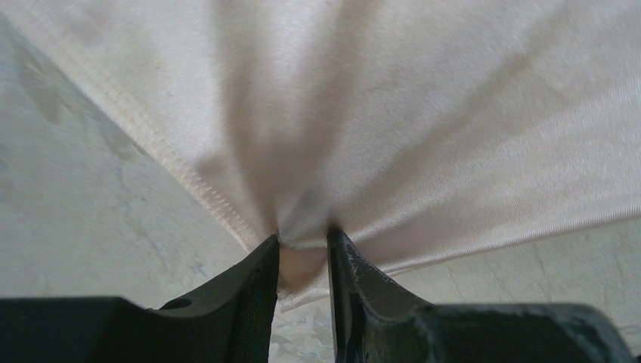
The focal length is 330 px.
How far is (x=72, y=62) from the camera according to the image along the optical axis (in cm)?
10.9

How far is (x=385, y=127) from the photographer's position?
0.114 meters

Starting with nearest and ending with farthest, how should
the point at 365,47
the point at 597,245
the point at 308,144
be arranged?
1. the point at 365,47
2. the point at 308,144
3. the point at 597,245

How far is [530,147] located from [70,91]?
16.6 centimetres

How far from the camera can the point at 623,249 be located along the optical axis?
142 mm

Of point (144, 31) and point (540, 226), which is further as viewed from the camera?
point (540, 226)

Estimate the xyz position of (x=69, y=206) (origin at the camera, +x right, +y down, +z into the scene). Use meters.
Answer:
(-0.123, 0.011, 0.155)

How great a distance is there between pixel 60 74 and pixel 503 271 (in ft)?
0.663

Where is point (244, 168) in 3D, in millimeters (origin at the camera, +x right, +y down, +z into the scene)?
(-32, -7, 130)

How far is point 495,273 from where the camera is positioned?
0.160 metres

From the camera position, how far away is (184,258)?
0.172 m

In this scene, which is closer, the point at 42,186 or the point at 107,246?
the point at 42,186

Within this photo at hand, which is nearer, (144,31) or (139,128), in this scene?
(144,31)

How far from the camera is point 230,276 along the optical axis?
3.72 inches

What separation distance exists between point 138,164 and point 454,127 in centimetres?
12.5

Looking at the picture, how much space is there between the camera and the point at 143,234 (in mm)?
163

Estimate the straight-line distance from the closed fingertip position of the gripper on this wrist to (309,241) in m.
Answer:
0.004

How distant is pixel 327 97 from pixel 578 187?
10.2 cm

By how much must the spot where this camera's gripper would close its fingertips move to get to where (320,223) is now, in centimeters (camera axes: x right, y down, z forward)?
(0.6, -0.8, -0.4)

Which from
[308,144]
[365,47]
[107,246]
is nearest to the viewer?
[365,47]

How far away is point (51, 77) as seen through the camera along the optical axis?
0.371 ft

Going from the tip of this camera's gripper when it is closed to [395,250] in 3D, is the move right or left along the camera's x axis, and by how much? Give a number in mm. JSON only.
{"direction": "right", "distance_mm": 41}

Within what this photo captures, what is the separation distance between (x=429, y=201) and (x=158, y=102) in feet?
0.361

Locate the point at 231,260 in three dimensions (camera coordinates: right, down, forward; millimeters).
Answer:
(-49, 40, 170)

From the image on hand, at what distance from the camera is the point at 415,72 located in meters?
0.101

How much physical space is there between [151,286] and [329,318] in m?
0.109

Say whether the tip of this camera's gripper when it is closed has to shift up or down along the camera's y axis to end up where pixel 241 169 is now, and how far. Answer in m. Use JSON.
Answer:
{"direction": "up", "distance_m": 0.031}
